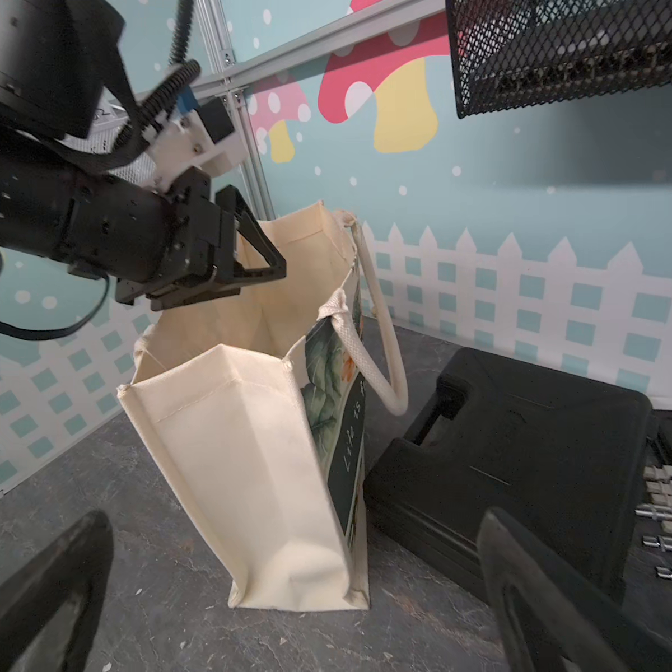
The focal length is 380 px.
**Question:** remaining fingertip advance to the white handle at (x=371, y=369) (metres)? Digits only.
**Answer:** 0.175

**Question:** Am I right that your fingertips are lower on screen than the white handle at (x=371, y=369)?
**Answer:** Yep.

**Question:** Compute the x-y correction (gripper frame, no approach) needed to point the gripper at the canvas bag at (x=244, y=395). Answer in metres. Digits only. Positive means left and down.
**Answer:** 0.038, 0.068

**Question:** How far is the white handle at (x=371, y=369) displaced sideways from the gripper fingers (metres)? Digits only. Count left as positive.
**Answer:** -0.053

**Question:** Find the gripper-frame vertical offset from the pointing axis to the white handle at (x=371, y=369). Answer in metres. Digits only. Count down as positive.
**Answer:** 0.065

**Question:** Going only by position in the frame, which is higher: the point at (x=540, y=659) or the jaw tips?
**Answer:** The jaw tips.

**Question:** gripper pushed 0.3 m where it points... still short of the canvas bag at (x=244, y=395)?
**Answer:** Nope.

